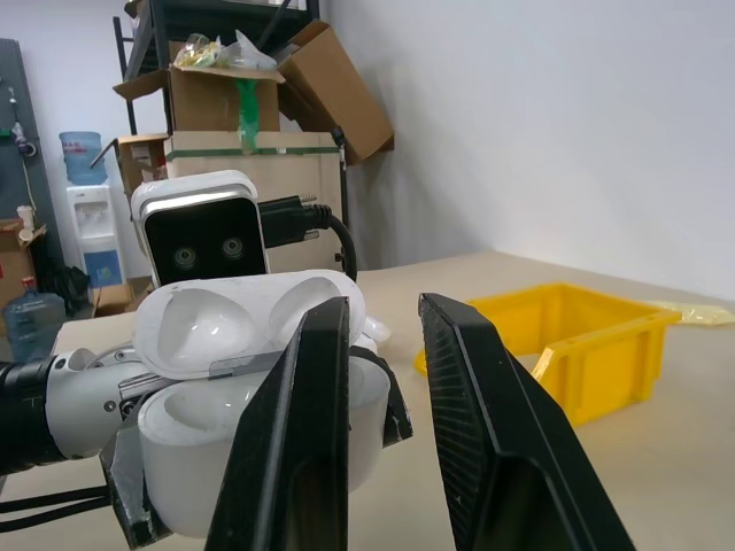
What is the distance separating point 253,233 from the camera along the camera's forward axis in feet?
0.588

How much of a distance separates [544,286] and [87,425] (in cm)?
42.2

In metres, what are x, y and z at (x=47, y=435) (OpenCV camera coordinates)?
(-0.148, 0.076, 0.212)

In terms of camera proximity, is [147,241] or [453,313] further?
[147,241]

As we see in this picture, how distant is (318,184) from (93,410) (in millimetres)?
866

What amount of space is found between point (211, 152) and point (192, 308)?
893 mm

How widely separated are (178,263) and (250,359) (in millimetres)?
72

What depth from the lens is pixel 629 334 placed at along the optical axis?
35.7cm

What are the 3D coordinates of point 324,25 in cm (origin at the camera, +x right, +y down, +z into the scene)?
(-8.2, -55.6, 100.3)

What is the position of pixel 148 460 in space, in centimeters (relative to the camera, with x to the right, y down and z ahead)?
(-4.3, 3.8, 9.1)

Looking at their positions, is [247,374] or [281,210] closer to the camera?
[247,374]

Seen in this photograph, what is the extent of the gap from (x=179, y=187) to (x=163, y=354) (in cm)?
8.0

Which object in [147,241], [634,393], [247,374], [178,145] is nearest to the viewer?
[247,374]

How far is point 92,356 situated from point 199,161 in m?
0.784

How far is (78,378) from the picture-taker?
0.709 ft

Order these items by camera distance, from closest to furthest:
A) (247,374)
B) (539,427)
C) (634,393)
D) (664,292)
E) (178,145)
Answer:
(539,427) < (247,374) < (634,393) < (664,292) < (178,145)

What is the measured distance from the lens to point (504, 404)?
0.211 ft

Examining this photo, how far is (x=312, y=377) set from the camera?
68mm

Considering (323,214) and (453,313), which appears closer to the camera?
(453,313)

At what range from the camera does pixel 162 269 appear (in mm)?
172

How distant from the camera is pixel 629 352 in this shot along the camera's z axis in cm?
37.1

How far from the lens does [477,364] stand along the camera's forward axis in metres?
0.070

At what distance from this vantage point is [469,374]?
0.224 feet
